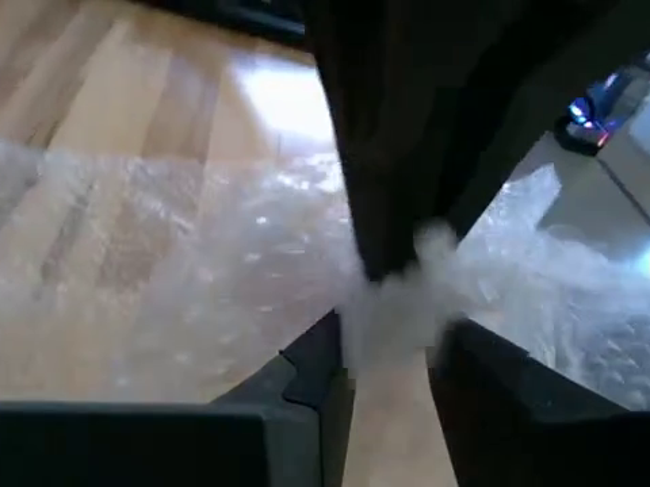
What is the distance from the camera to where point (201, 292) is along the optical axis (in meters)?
0.241

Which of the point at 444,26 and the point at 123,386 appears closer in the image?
the point at 444,26

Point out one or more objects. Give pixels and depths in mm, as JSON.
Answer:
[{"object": "bubble wrap", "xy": [118, 256], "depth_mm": 242}]

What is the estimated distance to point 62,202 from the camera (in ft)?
0.840

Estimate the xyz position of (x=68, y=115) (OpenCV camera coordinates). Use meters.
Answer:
(-0.174, -0.087, 0.308)

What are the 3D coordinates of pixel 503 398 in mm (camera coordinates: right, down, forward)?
(25, 22, 60)

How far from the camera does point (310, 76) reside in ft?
1.505

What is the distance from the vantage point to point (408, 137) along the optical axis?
89mm

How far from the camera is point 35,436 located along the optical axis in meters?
0.038

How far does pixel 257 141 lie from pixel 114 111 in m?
0.103

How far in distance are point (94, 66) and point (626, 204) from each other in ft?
7.561

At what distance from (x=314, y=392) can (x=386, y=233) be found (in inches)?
1.98

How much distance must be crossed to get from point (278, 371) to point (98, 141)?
0.931 feet

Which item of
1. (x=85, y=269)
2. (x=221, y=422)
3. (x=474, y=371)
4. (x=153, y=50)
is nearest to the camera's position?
(x=221, y=422)

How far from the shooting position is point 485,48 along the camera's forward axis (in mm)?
79

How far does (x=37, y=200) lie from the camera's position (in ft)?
0.826

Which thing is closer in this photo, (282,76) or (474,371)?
(474,371)

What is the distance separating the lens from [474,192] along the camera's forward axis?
0.096 metres
